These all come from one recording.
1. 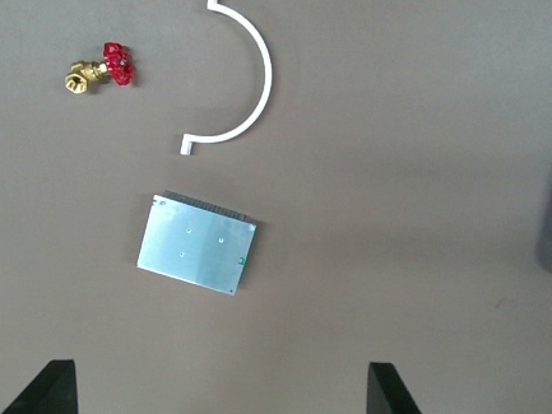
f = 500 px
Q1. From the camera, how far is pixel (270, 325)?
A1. 68.0 centimeters

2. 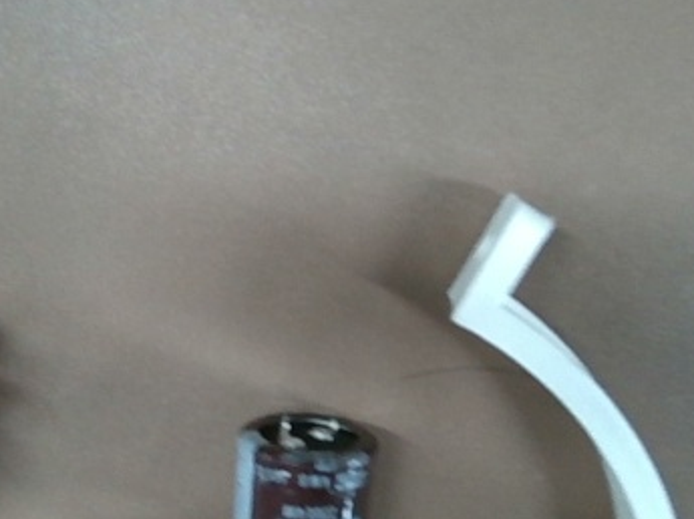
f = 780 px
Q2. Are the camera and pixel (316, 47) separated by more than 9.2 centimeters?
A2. yes

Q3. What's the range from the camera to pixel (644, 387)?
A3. 17.4 centimeters

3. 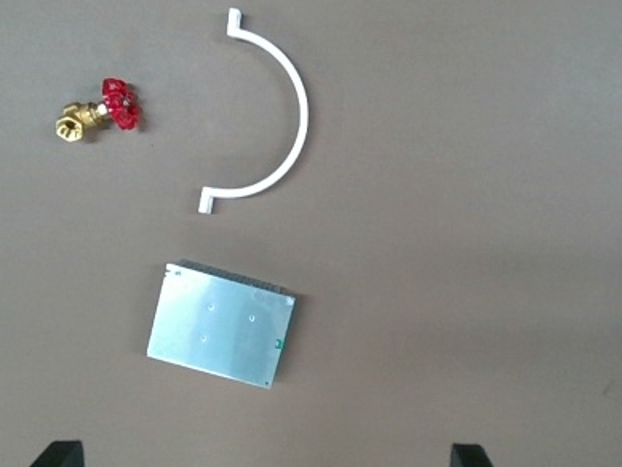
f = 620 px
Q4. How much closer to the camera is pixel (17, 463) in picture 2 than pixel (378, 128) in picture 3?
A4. 43.8 centimeters

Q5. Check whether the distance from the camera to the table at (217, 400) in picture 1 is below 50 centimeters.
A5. no

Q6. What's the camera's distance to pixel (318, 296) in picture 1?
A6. 67.0 centimeters

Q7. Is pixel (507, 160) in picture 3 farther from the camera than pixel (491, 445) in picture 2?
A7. yes

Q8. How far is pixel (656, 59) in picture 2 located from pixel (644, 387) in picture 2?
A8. 6.8 centimeters

